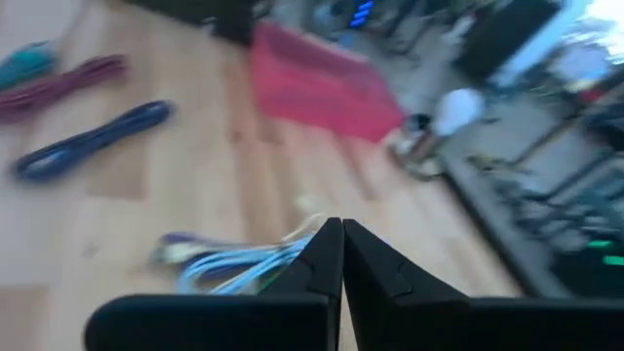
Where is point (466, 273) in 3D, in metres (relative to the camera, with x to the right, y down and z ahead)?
(0.187, 0.116, 0.384)

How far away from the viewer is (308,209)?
35.4 centimetres

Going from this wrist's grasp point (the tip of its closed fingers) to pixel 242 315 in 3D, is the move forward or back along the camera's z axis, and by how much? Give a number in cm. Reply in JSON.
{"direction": "back", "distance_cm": 7.3}

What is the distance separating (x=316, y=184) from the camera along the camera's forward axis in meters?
0.39

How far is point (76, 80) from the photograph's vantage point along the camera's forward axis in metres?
0.33

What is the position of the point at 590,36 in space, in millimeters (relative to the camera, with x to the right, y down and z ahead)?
(2220, -1131, 2526)

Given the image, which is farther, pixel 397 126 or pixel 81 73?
pixel 397 126

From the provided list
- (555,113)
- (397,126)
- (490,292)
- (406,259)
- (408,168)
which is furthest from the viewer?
(555,113)

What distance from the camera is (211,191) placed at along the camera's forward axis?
319 mm

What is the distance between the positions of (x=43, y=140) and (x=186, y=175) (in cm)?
12.4

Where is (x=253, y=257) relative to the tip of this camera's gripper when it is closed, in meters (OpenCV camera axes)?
(-0.058, 0.045, 0.145)

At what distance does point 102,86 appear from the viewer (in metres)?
0.36

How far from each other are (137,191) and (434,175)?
1.391 ft

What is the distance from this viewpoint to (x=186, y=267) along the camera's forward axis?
0.809ft

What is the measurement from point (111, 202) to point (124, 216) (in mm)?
19

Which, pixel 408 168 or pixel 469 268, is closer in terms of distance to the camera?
pixel 469 268

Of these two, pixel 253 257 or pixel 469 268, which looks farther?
pixel 469 268

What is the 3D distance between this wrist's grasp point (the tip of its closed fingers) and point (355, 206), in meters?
0.28

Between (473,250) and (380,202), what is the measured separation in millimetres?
141

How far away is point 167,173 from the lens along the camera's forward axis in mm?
312

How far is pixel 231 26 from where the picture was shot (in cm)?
55.8

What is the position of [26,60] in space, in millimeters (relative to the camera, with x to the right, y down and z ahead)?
(-294, -121, 326)

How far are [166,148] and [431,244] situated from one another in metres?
0.33

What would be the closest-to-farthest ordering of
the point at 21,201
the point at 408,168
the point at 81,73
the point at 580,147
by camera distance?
the point at 21,201, the point at 81,73, the point at 408,168, the point at 580,147

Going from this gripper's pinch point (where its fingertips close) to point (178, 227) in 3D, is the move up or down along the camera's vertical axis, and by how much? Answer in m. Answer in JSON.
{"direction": "down", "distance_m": 0.025}

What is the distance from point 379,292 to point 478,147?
313.0 centimetres

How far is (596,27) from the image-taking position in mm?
2489
